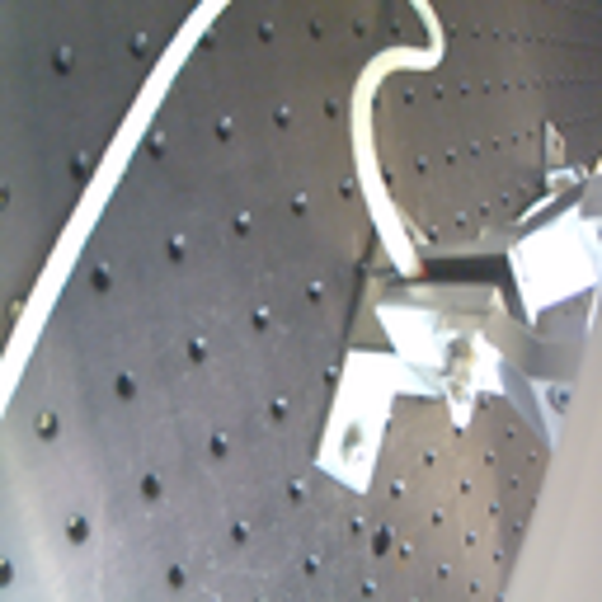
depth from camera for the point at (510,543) 25.2 centimeters
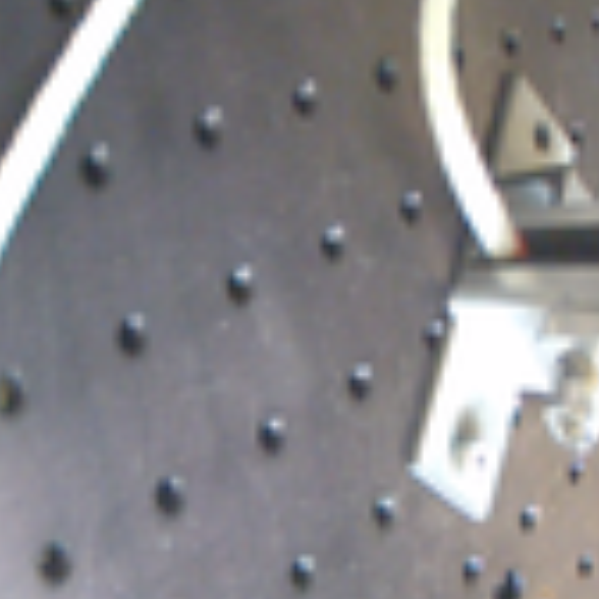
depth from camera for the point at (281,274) 14.8 centimeters
